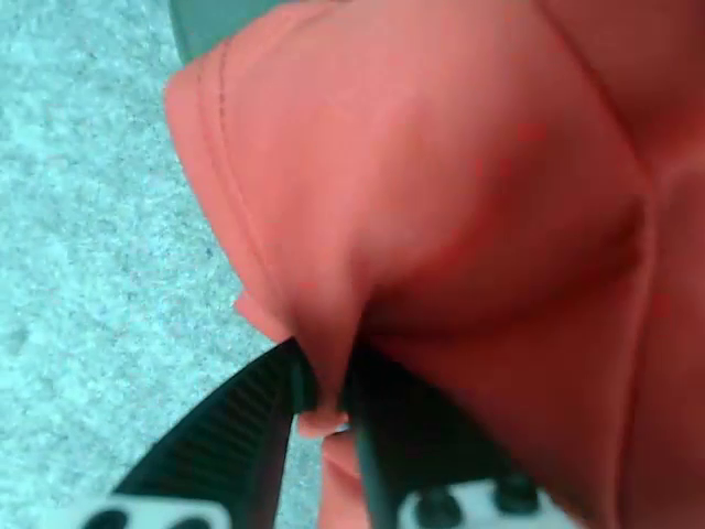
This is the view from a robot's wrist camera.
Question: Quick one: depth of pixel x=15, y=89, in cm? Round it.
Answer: 14 centimetres

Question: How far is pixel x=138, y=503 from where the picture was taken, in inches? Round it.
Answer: 3 inches

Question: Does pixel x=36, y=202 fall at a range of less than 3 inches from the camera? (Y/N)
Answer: N

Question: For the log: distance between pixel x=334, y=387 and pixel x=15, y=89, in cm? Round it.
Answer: 12 centimetres

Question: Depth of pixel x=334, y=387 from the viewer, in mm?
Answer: 130 millimetres

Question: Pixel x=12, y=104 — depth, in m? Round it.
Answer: 0.14 metres

